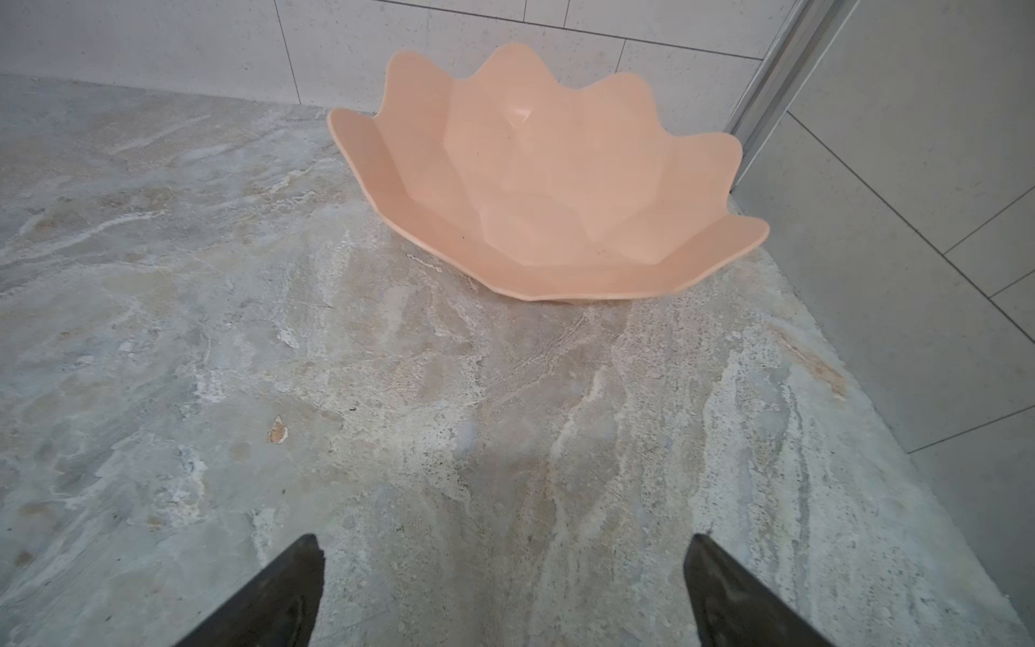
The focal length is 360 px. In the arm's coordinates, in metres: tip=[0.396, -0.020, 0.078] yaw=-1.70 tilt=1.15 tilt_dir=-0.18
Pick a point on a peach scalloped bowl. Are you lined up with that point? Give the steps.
Peach scalloped bowl: at (526, 176)
Going straight down, the gripper lands at: (475, 592)
Error right in the image ~ 0.030 m
Error up in the image ~ 0.267 m
Image right, in the arm's axes = (cos(yaw), sin(yaw)) = (cos(-1.70), sin(-1.70)) = (-0.129, -0.992)
Image up, in the arm's axes = (-sin(yaw), cos(yaw)) = (0.992, -0.129)
Move = error right * image right + error up * image up = 0.030 * (-0.129, -0.992) + 0.267 * (0.992, -0.129) = (0.261, -0.064) m
Goal = tip + move = (0.396, -0.020) + (0.261, -0.064) = (0.657, -0.084) m
Distance to move = sqrt(0.261**2 + (-0.064)**2) = 0.269 m
Lined up (within 0.02 m)? 0.269 >= 0.02, so no
